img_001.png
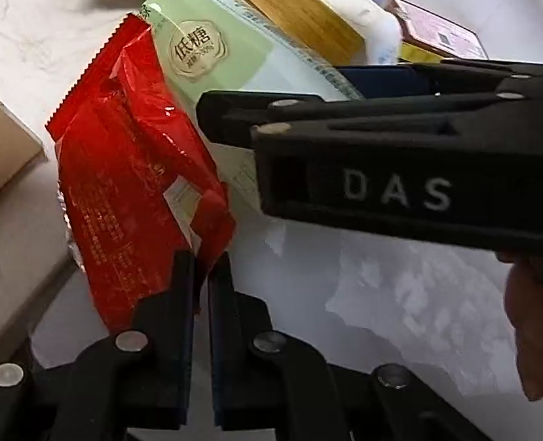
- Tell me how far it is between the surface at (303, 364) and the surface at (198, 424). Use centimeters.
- That's roughly 10.3 centimeters.
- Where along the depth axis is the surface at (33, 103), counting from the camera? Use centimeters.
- That's 18.2 centimeters.
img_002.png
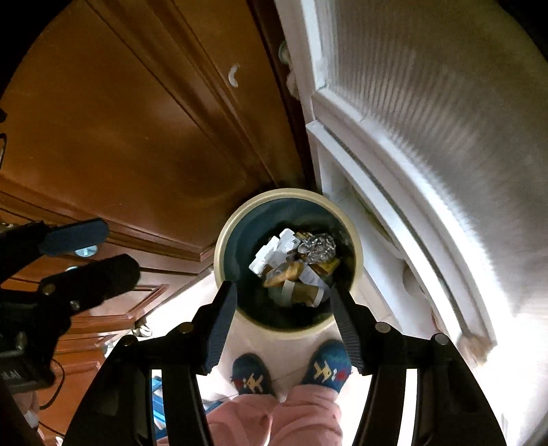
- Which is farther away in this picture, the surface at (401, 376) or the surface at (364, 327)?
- The surface at (364, 327) is farther.
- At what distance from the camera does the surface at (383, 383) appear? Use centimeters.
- 4.5 centimeters, roughly.
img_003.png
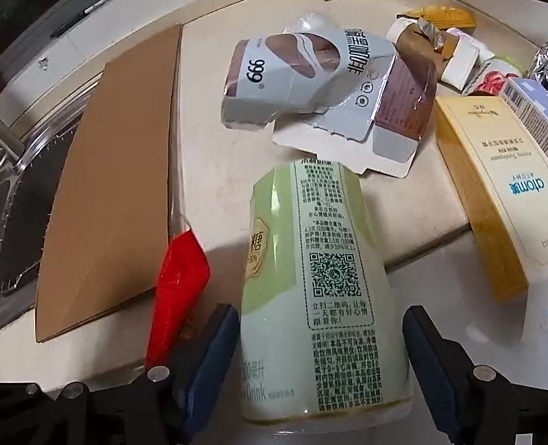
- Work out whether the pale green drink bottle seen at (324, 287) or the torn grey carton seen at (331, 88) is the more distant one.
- The torn grey carton is further.
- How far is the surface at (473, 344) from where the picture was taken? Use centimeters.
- Looks like 13.0 centimeters.
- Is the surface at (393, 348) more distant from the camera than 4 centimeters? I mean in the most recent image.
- Yes.
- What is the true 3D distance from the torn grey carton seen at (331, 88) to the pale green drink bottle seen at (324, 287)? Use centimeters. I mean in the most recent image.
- Best guess: 11.0 centimeters.
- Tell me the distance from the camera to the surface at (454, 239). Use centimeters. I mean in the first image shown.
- 7.3 centimeters from the camera.
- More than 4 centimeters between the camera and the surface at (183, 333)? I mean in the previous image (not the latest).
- Yes.
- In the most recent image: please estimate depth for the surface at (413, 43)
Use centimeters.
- Roughly 21.6 centimeters.
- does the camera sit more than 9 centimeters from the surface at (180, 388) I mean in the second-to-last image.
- No.
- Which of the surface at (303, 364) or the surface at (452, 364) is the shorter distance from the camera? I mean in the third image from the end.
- Closer: the surface at (303, 364)
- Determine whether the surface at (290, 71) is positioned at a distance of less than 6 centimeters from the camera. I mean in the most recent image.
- No.
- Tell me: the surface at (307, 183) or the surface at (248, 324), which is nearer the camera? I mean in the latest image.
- The surface at (248, 324) sits closer.
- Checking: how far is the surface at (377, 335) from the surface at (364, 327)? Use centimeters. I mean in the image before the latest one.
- Best guess: 0.7 centimeters.
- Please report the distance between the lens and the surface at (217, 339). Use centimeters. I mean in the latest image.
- 9.3 centimeters, roughly.
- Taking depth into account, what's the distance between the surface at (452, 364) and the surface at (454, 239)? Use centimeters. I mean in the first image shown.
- 18.3 centimeters
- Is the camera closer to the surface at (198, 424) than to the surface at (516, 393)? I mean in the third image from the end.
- Yes.
